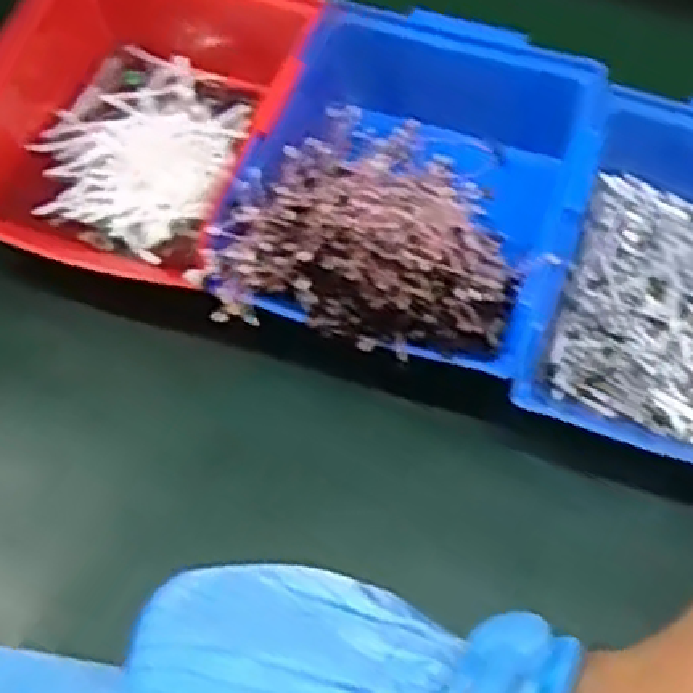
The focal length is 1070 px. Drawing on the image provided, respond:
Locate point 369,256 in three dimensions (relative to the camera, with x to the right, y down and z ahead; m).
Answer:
(0.008, -0.032, 0.384)

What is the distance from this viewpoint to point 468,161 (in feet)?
1.536

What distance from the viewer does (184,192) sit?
0.455m

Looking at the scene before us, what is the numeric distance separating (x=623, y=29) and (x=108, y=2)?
3.153ft

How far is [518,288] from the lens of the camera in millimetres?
384

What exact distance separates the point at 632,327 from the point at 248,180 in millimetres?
163

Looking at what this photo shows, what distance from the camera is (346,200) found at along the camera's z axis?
1.327 feet

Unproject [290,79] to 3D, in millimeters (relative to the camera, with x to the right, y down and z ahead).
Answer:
(-22, -107, 425)

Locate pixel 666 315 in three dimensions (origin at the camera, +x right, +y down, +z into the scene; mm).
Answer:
(129, -12, 422)

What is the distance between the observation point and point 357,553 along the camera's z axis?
44.5 centimetres

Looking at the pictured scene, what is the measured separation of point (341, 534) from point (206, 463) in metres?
0.062

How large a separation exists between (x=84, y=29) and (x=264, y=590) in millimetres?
317

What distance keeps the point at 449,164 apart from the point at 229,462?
158 mm

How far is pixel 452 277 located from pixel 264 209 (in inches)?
2.87

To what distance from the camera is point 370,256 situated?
15.12 inches

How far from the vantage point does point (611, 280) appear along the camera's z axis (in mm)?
429

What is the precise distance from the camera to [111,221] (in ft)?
1.460

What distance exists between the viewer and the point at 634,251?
0.435 metres
